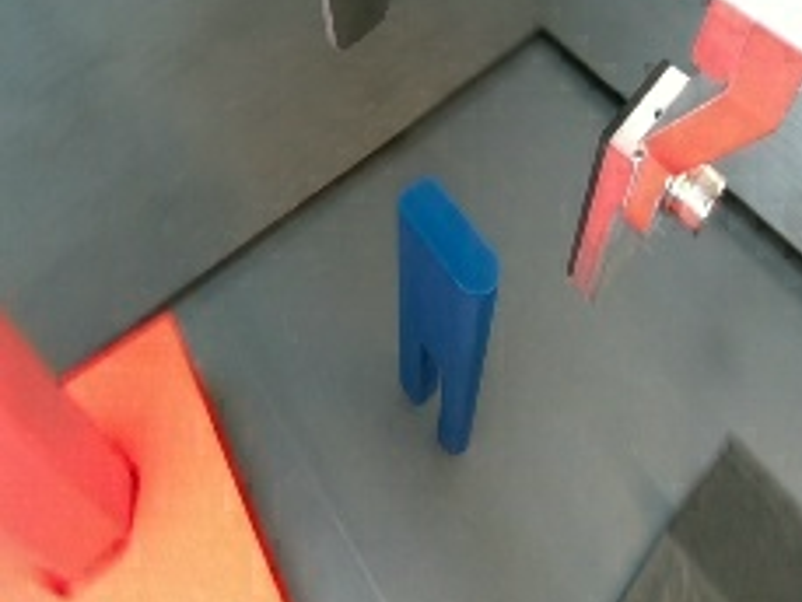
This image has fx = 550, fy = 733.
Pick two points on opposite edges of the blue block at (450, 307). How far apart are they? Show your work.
Actual span ≈ 9.6 cm
Edge pixels: (450, 201), (450, 449)
Span in the image = 449 - 201 = 248 px
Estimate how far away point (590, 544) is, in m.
0.229
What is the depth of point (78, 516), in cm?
15.2
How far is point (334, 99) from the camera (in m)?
0.301
